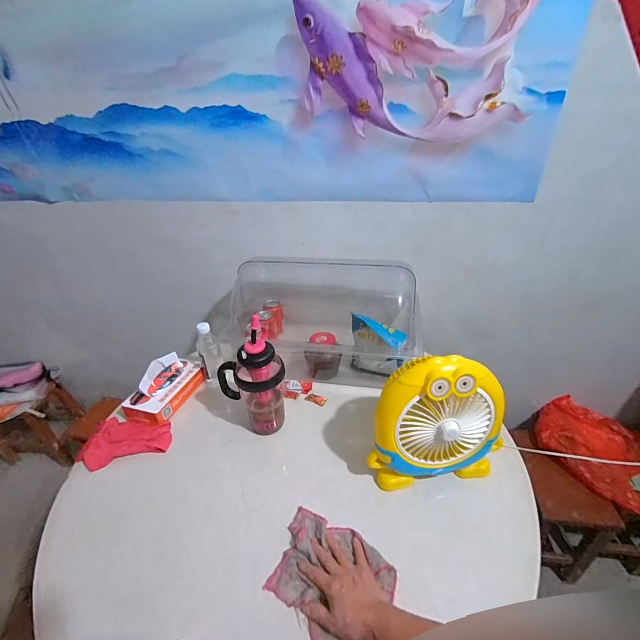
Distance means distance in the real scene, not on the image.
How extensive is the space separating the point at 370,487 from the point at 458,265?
748 mm

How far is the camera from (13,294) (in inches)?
53.33

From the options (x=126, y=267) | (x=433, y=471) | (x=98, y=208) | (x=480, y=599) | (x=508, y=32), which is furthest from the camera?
(x=126, y=267)

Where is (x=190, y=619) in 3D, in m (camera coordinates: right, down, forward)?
(-0.198, 0.455, 0.507)

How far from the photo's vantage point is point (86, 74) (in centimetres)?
87.5

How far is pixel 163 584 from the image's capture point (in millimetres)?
549

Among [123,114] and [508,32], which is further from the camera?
[123,114]

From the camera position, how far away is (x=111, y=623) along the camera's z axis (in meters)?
0.508

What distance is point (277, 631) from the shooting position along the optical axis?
49.5cm

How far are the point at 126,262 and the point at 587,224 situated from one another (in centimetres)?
152.7

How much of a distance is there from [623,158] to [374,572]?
1100mm

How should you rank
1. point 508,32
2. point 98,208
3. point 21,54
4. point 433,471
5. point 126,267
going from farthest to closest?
point 126,267, point 98,208, point 21,54, point 508,32, point 433,471

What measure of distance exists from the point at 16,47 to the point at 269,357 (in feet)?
3.505

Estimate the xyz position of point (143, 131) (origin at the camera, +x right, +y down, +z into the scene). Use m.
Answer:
(-0.496, -0.530, 0.940)

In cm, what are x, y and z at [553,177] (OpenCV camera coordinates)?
(62.3, -38.1, 89.1)

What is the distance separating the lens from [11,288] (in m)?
1.339

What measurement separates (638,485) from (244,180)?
1.495 m

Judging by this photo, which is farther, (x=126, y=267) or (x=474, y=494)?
(x=126, y=267)

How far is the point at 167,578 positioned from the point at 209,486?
166mm

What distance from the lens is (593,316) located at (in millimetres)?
1075

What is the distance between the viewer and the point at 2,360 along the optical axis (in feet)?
5.128

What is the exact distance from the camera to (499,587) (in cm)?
53.7

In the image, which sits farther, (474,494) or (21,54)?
(21,54)
